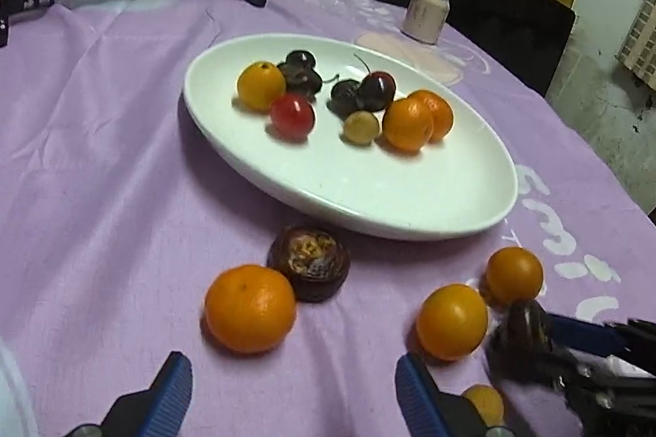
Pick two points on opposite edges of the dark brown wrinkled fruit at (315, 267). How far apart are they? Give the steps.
Physical span ≈ 4.0 cm
Endpoints: (284, 230), (337, 292)
Apparent span = √((337 − 284)² + (292 − 230)²) = 82 px
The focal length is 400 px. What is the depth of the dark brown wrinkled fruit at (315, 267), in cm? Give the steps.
Distance = focal length × physical span ÷ apparent span = 400 × 4.0 ÷ 82 = 19.5 cm
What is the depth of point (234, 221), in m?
0.22
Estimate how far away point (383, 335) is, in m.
0.19
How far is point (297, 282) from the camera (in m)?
0.18
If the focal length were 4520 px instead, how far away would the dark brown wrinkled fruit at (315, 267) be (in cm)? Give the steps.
Distance = focal length × physical span ÷ apparent span = 4520 × 4.0 ÷ 82 = 220.5 cm
